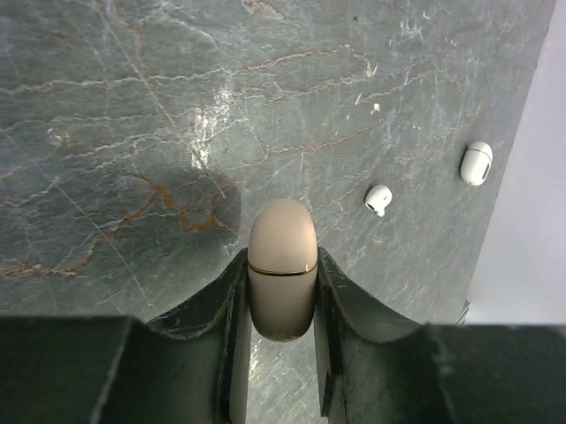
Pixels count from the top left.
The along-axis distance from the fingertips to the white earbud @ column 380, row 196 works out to 2.9 inches.
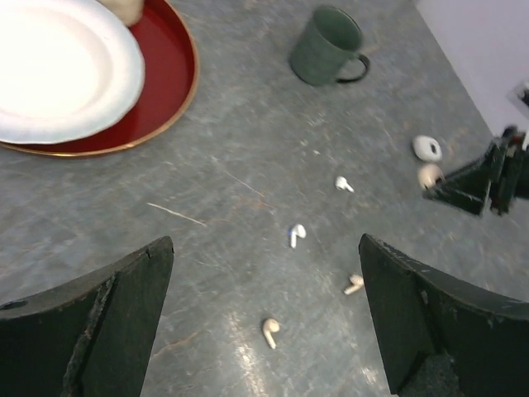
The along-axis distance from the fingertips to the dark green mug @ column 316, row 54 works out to 15.6 inches.
